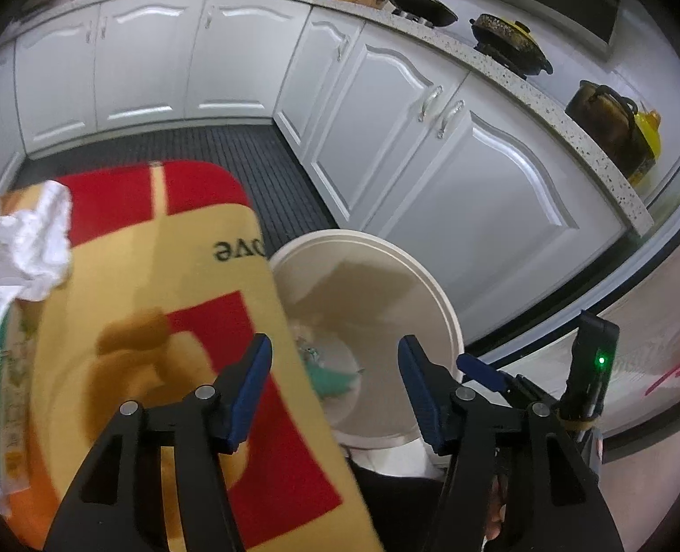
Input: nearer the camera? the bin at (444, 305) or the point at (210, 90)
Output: The bin at (444, 305).
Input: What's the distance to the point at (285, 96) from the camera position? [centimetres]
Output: Around 108.1 centimetres.
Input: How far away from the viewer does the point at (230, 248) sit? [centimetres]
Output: Around 19.4 centimetres.
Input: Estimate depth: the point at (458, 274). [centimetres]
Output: Around 58.3 centimetres.
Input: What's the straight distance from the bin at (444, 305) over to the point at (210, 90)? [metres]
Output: Around 1.290 metres.
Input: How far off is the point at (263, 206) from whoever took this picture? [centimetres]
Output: Around 93.6 centimetres.
